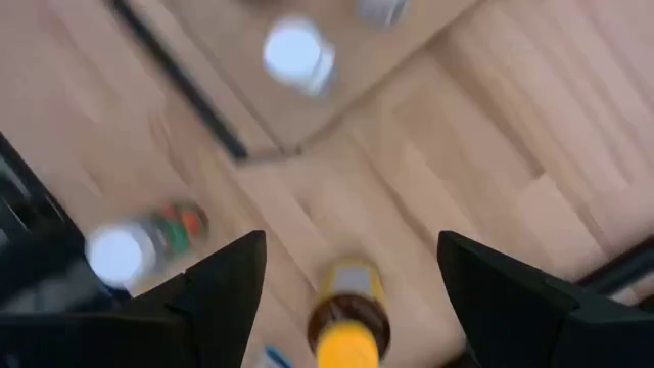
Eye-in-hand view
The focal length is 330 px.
1. is pixel (20, 79) further away than 30 cm from cam
Yes.
2. camera to pixel (479, 175) distance pls
Roughly 35.2 cm.
3. Measure pixel (479, 175) to pixel (609, 246), straight line.
Roughly 15.6 cm.
4. In this picture, how far from the camera is pixel (127, 267)?
Roughly 27.7 cm.
5. Give me the depth of pixel (609, 246).
Roughly 34.8 cm.
6. Which has more distance from the camera: pixel (618, 62) or pixel (542, 309)?
Pixel (618, 62).
7. Depth estimate for pixel (266, 346), please.
Roughly 39.9 cm.
